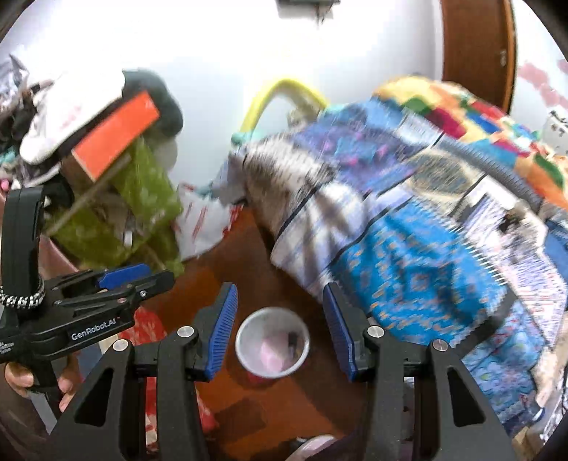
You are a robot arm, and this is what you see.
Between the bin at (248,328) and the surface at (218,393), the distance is 12.0 in.
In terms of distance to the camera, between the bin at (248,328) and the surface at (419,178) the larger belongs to the bin at (248,328).
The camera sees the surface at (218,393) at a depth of 22.9 in.
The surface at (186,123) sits 36.0 in from the camera.
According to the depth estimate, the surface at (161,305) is 32.5 in from the camera.
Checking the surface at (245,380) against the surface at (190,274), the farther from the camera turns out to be the surface at (190,274).
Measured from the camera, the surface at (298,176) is 15.5 in away.
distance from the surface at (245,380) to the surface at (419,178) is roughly 29.7 in
